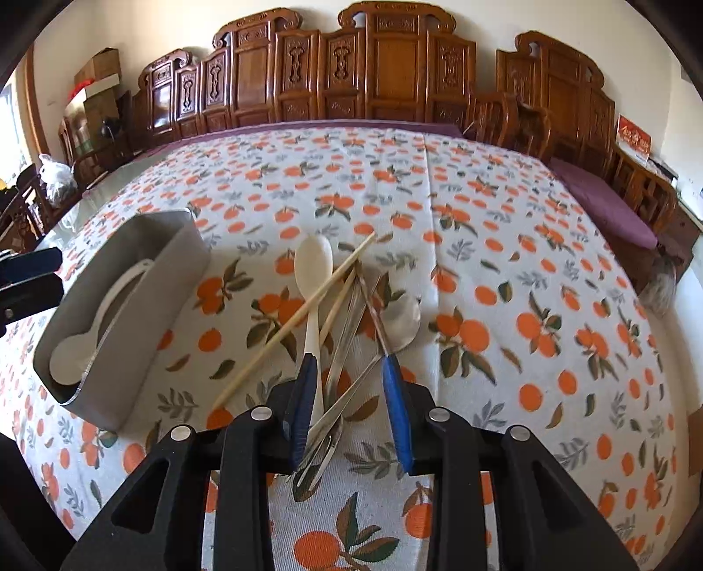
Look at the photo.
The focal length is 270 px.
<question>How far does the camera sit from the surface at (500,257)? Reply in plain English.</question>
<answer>About 24.1 cm from the camera.</answer>
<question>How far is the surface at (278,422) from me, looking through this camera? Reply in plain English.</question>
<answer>About 7.8 cm.</answer>
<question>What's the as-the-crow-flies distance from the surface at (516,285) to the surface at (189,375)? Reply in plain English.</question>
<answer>It comes to 28.3 cm.</answer>
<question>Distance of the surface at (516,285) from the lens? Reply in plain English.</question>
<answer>Approximately 21.5 cm.</answer>
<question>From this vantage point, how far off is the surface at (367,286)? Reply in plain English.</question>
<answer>I'd say 21.8 cm.</answer>
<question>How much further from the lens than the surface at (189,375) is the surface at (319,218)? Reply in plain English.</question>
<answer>By about 11.8 cm.</answer>
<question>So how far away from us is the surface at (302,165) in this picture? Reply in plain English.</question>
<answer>It's 39.0 cm away.</answer>
